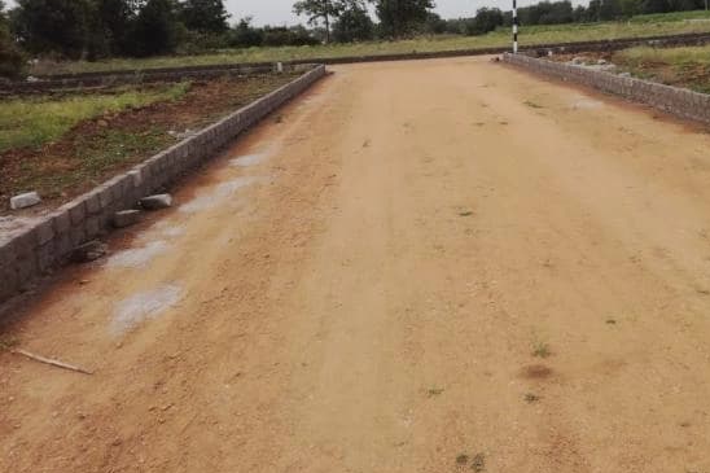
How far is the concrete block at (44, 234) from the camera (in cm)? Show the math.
Opposite edges: (41, 220), (46, 242)
Actual size: about 15.6 cm
Apparent size = sqrt((46 - 41)^2 + (242 - 220)^2) = 23 px
Focal length: about 720 px
Distance from the camera = focal length * actual size / apparent size = 720 * 15.6 / 23 = 488.3 cm
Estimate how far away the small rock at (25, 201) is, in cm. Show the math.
Opposite edges: (9, 204), (40, 196)
Actual size: about 27.9 cm
Apparent size = sqrt((40 - 9)^2 + (204 - 196)^2) = 32 px
Distance from the camera = focal length * actual size / apparent size = 720 * 27.9 / 32 = 627.8 cm
